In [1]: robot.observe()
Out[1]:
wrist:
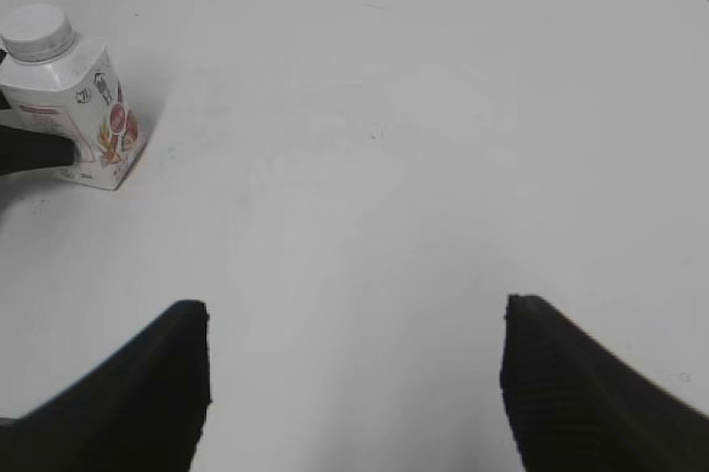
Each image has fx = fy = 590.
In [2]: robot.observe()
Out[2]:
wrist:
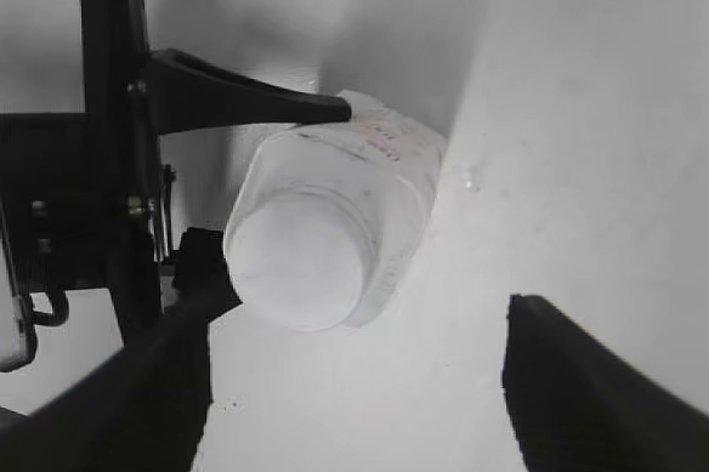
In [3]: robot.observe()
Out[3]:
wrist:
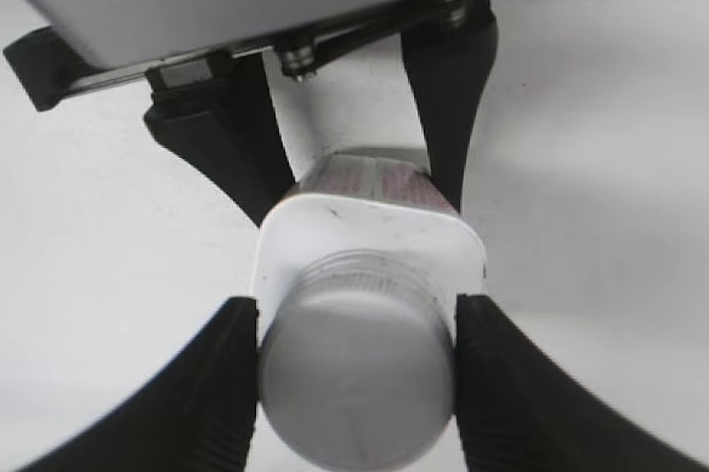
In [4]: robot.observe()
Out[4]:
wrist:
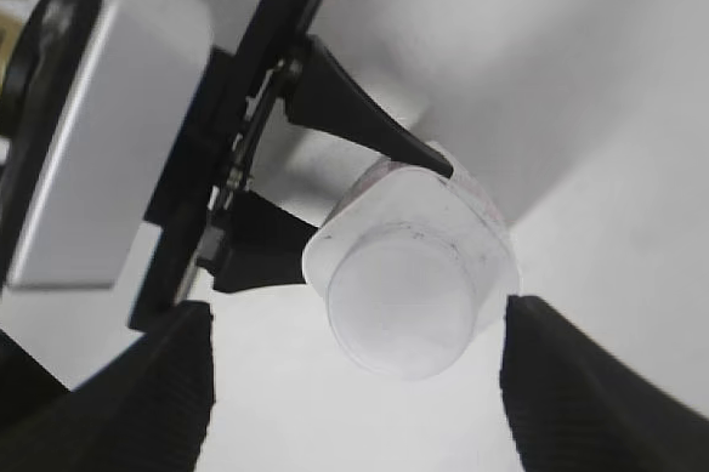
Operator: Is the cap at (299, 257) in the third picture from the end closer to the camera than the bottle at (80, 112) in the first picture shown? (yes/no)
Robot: yes
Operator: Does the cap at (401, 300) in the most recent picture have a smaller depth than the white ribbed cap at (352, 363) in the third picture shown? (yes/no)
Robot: no
